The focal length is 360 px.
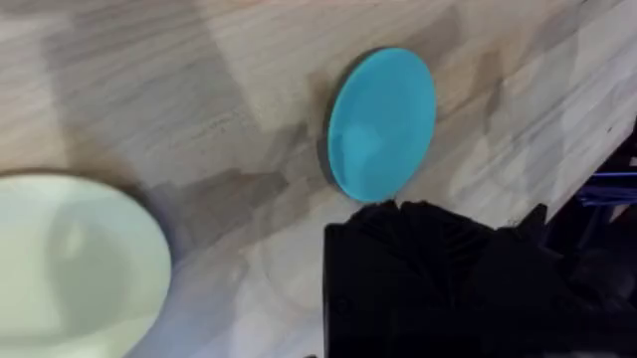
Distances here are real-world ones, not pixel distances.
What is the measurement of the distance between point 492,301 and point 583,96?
0.542 meters

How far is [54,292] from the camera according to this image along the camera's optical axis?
0.560 ft

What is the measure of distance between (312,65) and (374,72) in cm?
5.0

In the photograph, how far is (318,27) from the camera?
0.221m

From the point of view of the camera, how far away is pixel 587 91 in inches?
20.84

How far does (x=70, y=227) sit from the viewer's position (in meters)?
0.165

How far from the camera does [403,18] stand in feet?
0.855

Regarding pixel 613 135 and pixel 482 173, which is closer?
pixel 482 173

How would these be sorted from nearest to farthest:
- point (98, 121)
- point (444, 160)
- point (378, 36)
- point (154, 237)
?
point (98, 121), point (154, 237), point (378, 36), point (444, 160)

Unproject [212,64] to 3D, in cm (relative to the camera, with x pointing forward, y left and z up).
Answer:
(18.9, 5.4, 6.2)

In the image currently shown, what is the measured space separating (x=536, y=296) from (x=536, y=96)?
0.386 meters

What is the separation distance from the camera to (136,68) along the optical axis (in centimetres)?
16.8

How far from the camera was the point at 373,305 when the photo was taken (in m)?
0.125

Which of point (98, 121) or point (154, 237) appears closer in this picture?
point (98, 121)

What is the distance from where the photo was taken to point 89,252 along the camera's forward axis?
17.4 centimetres

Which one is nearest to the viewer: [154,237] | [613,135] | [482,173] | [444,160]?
[154,237]

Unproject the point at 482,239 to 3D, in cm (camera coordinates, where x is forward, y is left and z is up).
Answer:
(15.9, -7.3, -2.5)

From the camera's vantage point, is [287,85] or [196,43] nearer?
[196,43]

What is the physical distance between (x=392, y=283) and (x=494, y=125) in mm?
321

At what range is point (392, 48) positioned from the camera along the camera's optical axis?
0.826 ft

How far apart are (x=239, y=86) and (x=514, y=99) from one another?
33.1cm

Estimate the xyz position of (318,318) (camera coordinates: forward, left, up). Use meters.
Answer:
(0.309, -0.002, -0.116)

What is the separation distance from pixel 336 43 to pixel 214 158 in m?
0.107
